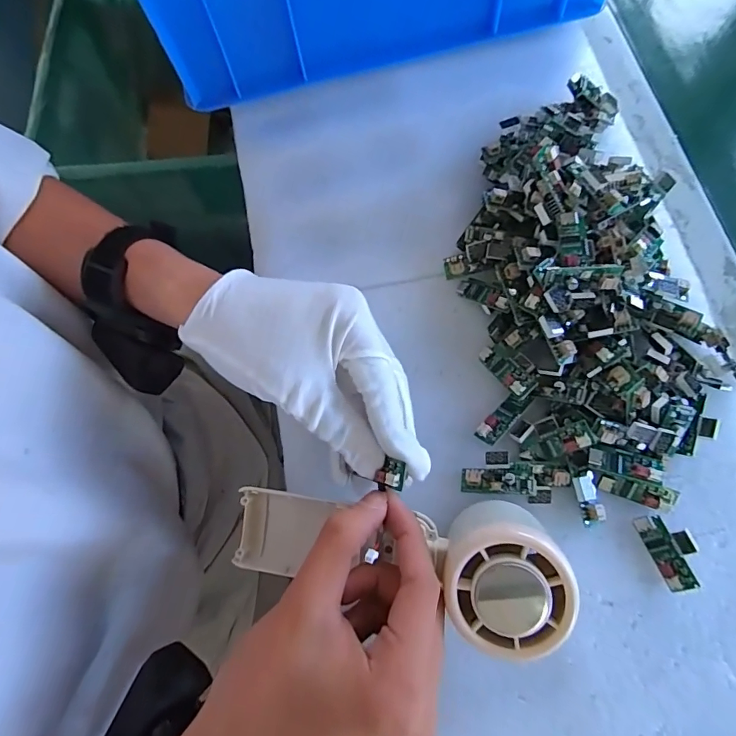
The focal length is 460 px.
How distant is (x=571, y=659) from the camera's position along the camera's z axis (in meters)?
0.234

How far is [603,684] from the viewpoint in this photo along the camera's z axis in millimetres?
231

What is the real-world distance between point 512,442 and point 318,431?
113 mm

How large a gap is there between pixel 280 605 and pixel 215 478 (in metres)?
0.261

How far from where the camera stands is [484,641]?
7.67 inches

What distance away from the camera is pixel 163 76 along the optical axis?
3.522ft

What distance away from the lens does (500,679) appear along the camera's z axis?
235 mm

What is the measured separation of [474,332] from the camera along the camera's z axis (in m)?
0.282

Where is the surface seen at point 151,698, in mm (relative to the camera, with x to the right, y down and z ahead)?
(-104, 159, 219)

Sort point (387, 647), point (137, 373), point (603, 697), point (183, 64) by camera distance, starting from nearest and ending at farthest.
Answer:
point (387, 647) → point (603, 697) → point (137, 373) → point (183, 64)

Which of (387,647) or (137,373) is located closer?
(387,647)

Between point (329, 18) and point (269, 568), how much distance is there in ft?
1.166

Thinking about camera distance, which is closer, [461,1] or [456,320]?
[456,320]

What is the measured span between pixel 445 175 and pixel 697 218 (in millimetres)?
192

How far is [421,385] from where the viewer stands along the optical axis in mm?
276

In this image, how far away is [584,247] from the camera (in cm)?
25.0

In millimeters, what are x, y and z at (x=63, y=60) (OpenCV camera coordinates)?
(-687, -693, 1029)

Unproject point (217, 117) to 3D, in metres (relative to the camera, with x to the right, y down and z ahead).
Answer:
(-0.372, -0.618, 1.126)

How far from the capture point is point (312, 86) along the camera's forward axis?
1.142ft

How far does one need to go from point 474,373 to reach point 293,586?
0.153 m

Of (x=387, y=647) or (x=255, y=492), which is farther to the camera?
(x=255, y=492)

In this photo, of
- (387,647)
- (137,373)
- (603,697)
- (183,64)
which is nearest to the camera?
(387,647)

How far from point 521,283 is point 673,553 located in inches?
6.44
